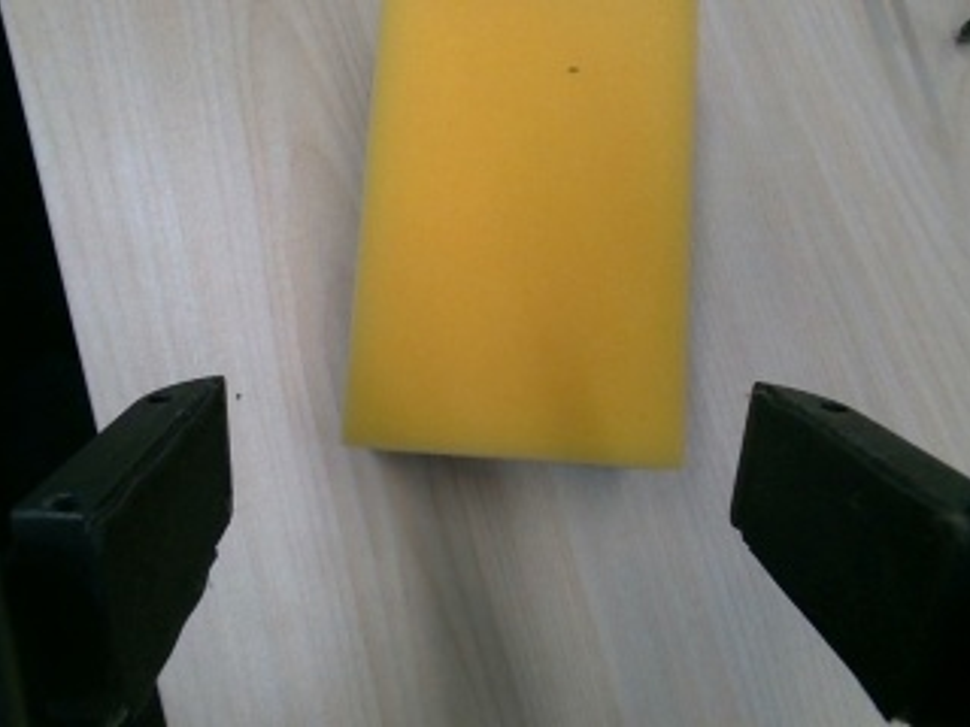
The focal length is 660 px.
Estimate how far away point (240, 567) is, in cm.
16.3
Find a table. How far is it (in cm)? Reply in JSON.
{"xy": [147, 292], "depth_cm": 17.0}
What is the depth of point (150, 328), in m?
0.169
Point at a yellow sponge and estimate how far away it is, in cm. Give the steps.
Position in the image: (531, 228)
Edges: (364, 217), (690, 235)
Apparent span = √((690 - 364)² + (235 - 217)²) = 326 px
True span ≈ 6.8 cm
Distance = focal length × true span / apparent span = 660 × 6.8 / 326 = 13.8 cm
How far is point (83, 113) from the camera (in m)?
0.175
